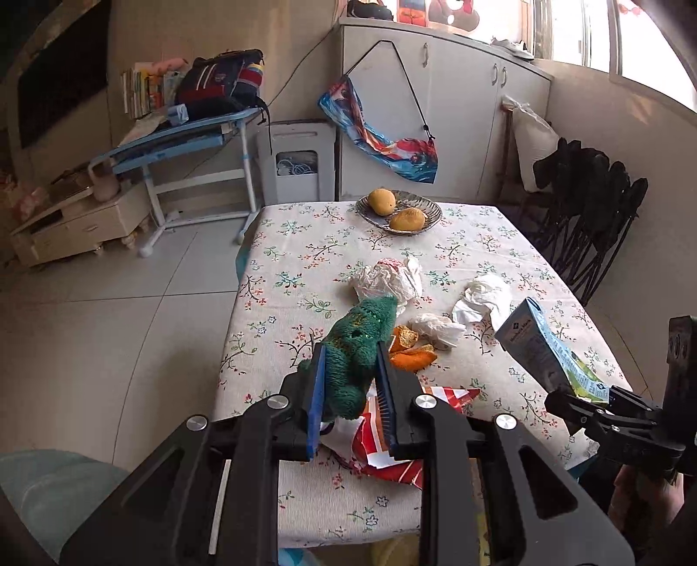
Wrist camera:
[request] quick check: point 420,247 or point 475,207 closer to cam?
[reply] point 420,247
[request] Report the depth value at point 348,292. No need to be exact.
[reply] 33 cm
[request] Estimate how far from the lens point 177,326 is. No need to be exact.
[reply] 80 cm
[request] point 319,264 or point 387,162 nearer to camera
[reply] point 319,264
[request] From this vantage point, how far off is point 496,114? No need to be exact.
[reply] 104 cm
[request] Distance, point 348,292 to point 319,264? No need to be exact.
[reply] 6 cm
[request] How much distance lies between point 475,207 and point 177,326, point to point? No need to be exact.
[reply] 97 cm
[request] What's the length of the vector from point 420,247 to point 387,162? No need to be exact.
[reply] 89 cm
